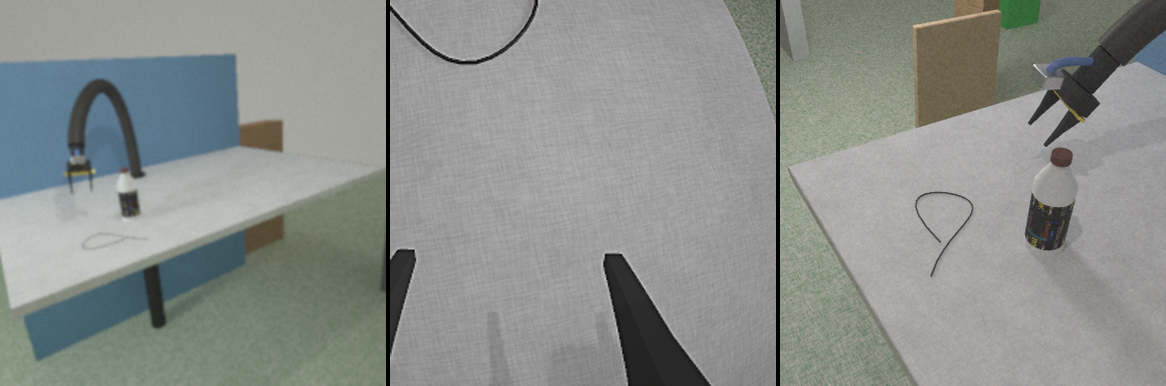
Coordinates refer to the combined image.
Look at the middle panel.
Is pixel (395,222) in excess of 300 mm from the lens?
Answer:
no
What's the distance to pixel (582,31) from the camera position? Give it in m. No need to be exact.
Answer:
approximately 0.24 m
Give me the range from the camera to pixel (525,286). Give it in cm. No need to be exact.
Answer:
approximately 20 cm
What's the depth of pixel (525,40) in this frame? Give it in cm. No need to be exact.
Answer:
approximately 23 cm
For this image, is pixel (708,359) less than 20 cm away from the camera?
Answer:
no
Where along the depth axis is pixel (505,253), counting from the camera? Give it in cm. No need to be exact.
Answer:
approximately 20 cm
